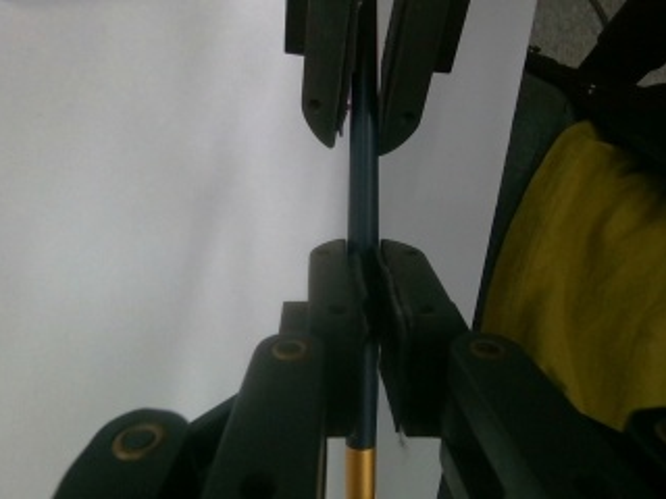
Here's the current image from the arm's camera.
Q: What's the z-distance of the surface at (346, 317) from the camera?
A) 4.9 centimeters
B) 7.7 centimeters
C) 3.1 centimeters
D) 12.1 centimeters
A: B
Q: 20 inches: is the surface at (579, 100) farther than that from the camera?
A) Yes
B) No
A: B
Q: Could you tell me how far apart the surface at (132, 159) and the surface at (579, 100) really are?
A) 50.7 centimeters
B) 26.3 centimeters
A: B
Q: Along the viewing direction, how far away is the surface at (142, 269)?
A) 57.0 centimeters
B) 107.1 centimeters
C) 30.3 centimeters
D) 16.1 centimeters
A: D
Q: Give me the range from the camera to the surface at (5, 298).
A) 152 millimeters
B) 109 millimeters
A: A
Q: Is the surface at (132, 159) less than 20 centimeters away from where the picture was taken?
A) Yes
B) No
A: A
